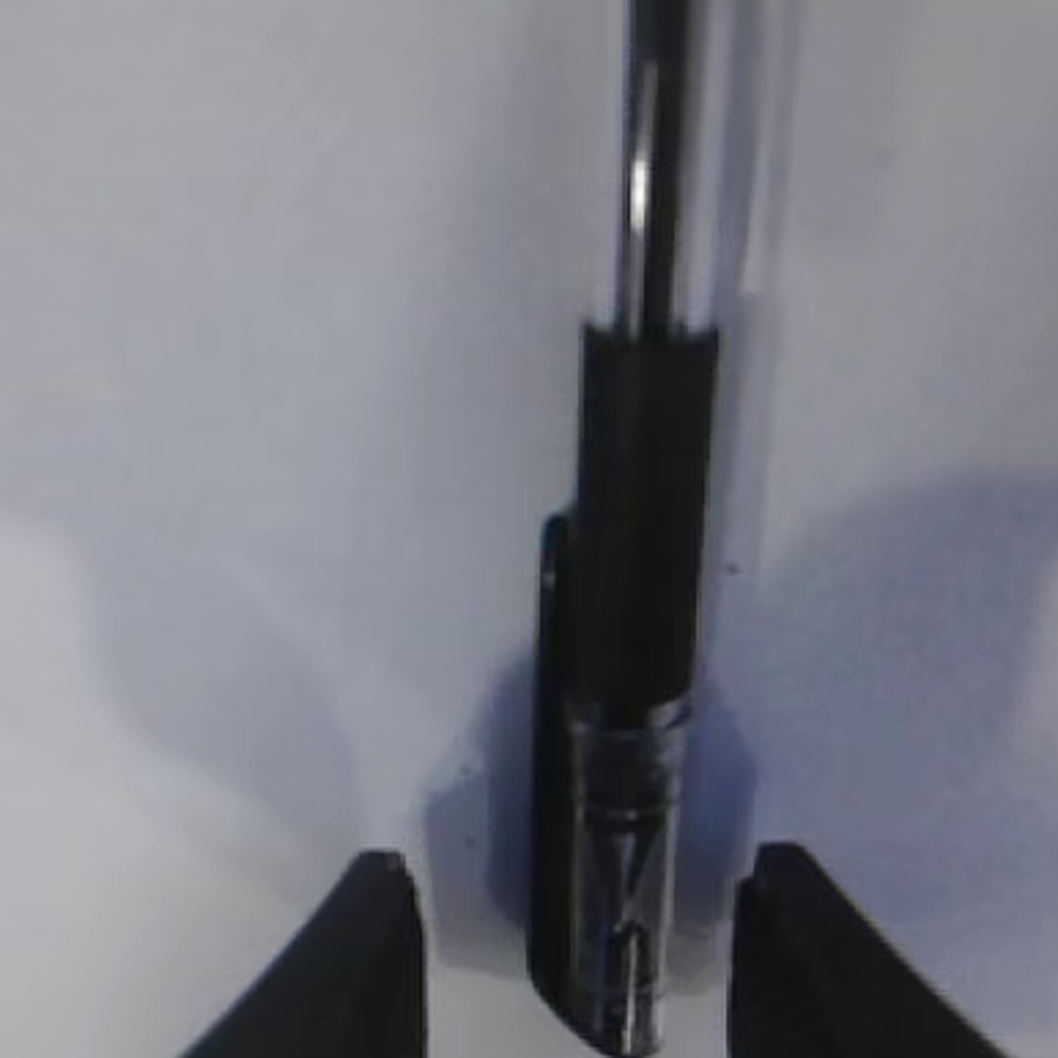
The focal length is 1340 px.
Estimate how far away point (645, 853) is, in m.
0.118
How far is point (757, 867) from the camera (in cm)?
11.2
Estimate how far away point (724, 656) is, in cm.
11.7
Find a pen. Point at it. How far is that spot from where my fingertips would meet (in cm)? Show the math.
Where the fingertips would meet: pixel (571, 888), depth ≈ 12.1 cm
Pen: pixel (618, 623), depth ≈ 10.6 cm
Ahead = object depth − fingertip depth = 10.6 − 12.1 = -1.5 cm
Right of the fingertips ≈ 0.4 cm
Down from the fingertips ≈ -2.4 cm
Straight-line distance = √(ahead² + right² + down²) = √((-1.5)² + 0.4² + (-2.4)²) = 2.9 cm
